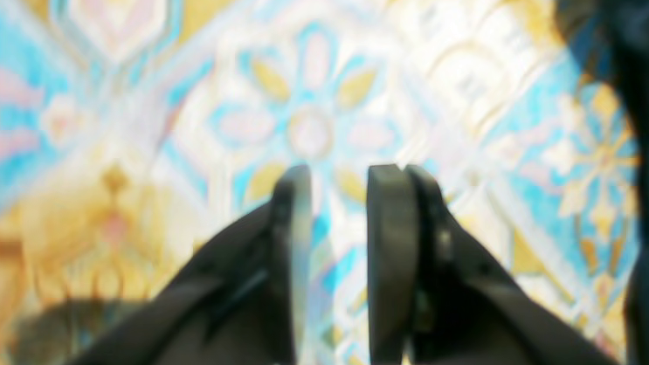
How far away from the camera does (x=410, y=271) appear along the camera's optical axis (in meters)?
0.090

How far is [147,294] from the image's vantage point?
0.142 meters

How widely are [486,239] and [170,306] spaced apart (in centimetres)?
12.6

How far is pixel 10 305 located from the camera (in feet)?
0.440

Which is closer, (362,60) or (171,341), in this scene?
(171,341)

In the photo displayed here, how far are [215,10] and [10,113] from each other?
0.217 feet

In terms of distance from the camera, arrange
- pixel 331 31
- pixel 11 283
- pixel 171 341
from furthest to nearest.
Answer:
1. pixel 331 31
2. pixel 11 283
3. pixel 171 341

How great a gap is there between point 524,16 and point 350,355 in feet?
0.470

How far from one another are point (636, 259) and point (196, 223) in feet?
0.566

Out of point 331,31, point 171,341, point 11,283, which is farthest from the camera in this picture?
point 331,31

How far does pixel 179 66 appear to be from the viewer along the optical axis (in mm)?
153

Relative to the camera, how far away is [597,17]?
0.634 feet

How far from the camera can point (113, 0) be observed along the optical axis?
151mm

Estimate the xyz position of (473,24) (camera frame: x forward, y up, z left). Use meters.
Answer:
(0.179, 0.059, -0.056)

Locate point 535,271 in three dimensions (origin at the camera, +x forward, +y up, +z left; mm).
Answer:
(173, -34, -80)

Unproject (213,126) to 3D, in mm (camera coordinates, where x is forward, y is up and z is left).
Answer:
(153, 17, 34)

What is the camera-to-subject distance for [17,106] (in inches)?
5.56

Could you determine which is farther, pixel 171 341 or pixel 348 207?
pixel 348 207

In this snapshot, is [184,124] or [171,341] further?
[184,124]

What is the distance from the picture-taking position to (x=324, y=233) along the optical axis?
0.156 metres

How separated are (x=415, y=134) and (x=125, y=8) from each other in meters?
0.100

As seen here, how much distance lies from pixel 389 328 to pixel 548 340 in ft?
0.118

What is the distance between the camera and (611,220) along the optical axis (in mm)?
184
